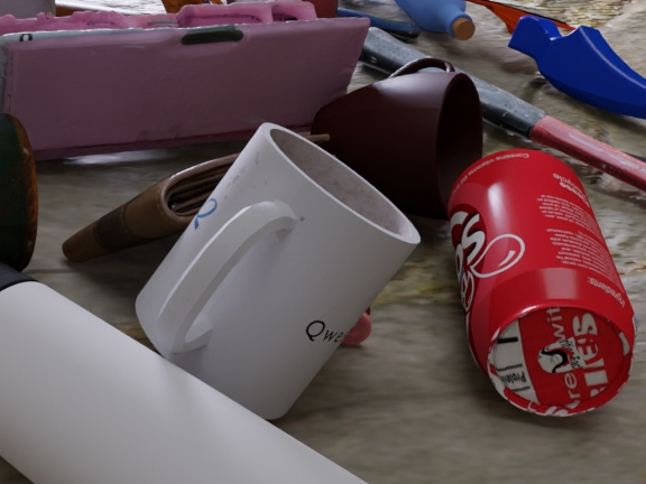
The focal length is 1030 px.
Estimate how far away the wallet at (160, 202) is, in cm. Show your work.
Edge pixels: (61, 249), (232, 162)
Actual span ≈ 10.0 cm
Span in the image = sqrt((232 - 61)^2 + (249 - 162)^2) = 192 px
Depth = focal length * actual span / span in the image = 1030 * 10.0 / 192 = 53.6 cm
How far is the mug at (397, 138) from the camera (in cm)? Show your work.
Edge pixels: (318, 111), (447, 214)
Actual span ≈ 10.1 cm
Span in the image = sqrt((447 - 318)^2 + (214 - 111)^2) = 165 px
Depth = focal length * actual span / span in the image = 1030 * 10.1 / 165 = 63.0 cm
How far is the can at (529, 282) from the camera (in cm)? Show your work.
Edge pixels: (519, 148), (564, 417)
Actual span ≈ 13.7 cm
Span in the image = sqrt((564 - 519)^2 + (417 - 148)^2) = 273 px
Depth = focal length * actual span / span in the image = 1030 * 13.7 / 273 = 51.7 cm
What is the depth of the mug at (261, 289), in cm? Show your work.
Edge pixels: (349, 166), (192, 375)
Actual span ≈ 11.0 cm
Span in the image = sqrt((349 - 192)^2 + (375 - 166)^2) = 261 px
Depth = focal length * actual span / span in the image = 1030 * 11.0 / 261 = 43.4 cm
